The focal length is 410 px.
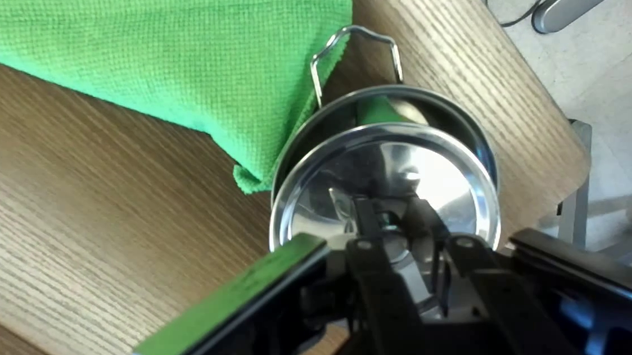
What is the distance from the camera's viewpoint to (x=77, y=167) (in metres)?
0.195

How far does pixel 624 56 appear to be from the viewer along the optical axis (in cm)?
86.3

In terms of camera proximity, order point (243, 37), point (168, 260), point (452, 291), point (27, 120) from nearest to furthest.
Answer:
point (452, 291) < point (243, 37) < point (27, 120) < point (168, 260)

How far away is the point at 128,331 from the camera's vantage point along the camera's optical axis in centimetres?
22.5

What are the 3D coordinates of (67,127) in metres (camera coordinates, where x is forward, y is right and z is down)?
(0.189, -0.111, -0.022)

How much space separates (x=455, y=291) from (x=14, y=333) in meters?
0.230

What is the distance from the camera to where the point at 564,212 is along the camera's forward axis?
87.7 cm

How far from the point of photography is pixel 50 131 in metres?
0.189

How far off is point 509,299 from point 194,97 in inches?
5.06

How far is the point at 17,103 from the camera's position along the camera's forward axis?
0.185 metres

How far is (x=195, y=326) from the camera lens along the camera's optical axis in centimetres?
9.2

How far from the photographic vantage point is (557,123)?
0.199 metres

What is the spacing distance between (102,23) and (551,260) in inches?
6.93

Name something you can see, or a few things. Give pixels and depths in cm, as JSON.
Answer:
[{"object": "lid", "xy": [383, 171], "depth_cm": 17.2}, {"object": "pot", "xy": [323, 127], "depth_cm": 17.3}]

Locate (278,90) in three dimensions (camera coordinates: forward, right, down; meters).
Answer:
(0.167, -0.015, -0.035)

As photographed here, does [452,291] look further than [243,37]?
No

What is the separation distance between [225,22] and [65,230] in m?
0.129

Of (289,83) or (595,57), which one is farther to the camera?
(595,57)
